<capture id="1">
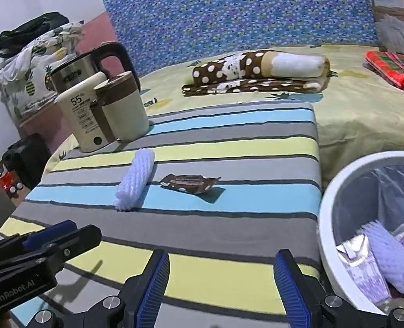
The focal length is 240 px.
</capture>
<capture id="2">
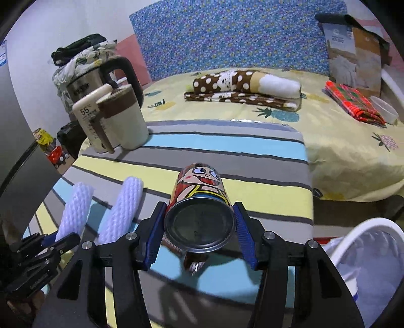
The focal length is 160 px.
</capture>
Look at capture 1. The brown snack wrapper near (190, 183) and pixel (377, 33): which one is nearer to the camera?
The brown snack wrapper near (190, 183)
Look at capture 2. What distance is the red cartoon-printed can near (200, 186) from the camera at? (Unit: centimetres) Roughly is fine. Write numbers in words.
Eleven centimetres
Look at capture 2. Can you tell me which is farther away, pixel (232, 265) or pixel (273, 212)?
Pixel (273, 212)
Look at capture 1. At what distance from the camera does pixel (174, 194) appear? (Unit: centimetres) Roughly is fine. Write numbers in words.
Thirty centimetres
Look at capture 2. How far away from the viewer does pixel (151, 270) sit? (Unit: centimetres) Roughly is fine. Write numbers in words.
Fourteen centimetres
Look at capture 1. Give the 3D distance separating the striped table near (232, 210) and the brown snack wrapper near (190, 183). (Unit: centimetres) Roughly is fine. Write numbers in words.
Seven centimetres
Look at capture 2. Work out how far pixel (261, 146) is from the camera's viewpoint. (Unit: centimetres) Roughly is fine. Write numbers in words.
Twenty-five centimetres
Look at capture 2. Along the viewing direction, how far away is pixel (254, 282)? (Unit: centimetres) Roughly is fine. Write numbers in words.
Eleven centimetres
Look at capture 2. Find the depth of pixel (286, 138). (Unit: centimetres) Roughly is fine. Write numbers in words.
Twenty-five centimetres
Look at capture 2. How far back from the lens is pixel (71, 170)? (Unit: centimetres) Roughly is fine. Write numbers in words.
Thirty-five centimetres
